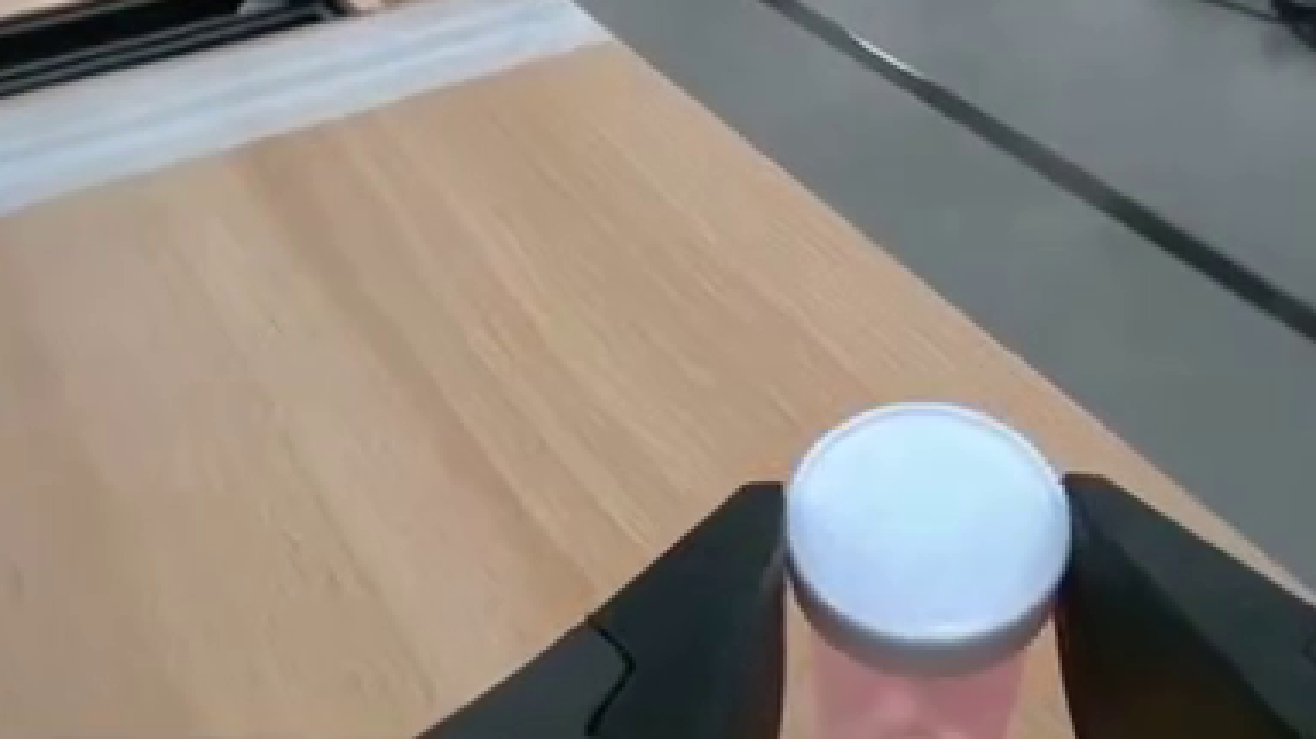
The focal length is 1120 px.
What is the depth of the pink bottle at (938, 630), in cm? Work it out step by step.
Physical size ≈ 2.0 cm
Edges: (816, 630), (1035, 630)
Apparent size = 1035 - 816 = 219 px
Depth = focal length · physical size / apparent size = 1120 · 2.0 / 219 = 10.2 cm
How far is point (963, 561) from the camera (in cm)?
10.1
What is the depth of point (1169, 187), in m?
2.12
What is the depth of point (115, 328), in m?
0.21
